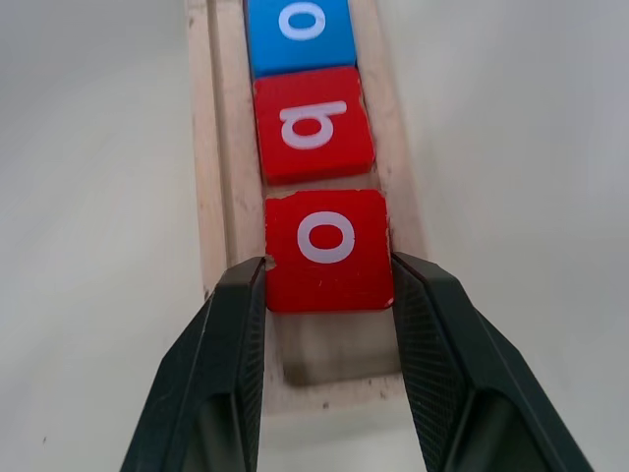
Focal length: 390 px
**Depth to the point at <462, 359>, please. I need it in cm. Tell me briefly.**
The depth of the point at <462, 359> is 6cm.

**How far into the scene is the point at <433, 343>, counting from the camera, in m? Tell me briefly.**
The point at <433, 343> is at a depth of 0.07m.

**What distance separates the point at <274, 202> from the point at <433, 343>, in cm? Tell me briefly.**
From the point at <274, 202> to the point at <433, 343> it is 5cm.

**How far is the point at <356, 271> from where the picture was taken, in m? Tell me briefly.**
From where the picture was taken, the point at <356, 271> is about 0.09m away.

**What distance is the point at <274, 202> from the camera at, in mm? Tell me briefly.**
The distance from the camera to the point at <274, 202> is 102mm.

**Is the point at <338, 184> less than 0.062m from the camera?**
No.

